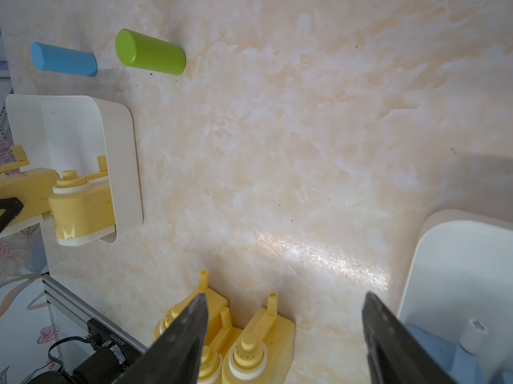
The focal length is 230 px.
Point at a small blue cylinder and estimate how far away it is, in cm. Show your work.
Location: (55, 59)
Opposite edges: (61, 72), (66, 48)
Apparent size = sqrt((66 - 61)**2 + (72 - 48)**2) = 25 px
True size ~ 3.0 cm
Depth = focal length * true size / apparent size = 230 * 3.0 / 25 = 27.6 cm
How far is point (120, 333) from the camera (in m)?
0.44
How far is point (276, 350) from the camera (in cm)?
22.5
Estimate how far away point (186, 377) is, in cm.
7.9
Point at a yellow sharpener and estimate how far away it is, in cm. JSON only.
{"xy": [30, 186], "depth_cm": 27.8}
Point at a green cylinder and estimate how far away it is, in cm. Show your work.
Location: (142, 52)
Opposite edges: (145, 69), (155, 38)
Apparent size = sqrt((155 - 145)**2 + (69 - 38)**2) = 33 px
True size ~ 3.0 cm
Depth = focal length * true size / apparent size = 230 * 3.0 / 33 = 20.9 cm
